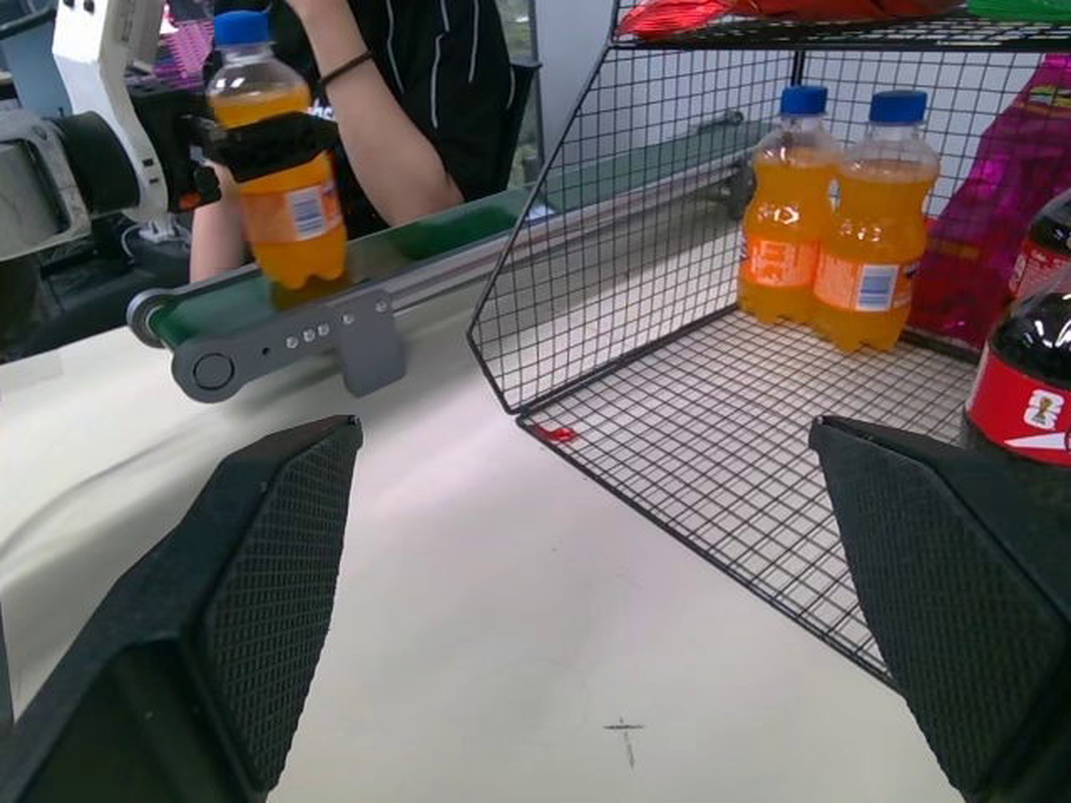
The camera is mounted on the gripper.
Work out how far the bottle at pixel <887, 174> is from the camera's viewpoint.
38.5 centimeters

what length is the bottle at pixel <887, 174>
15.8 centimeters

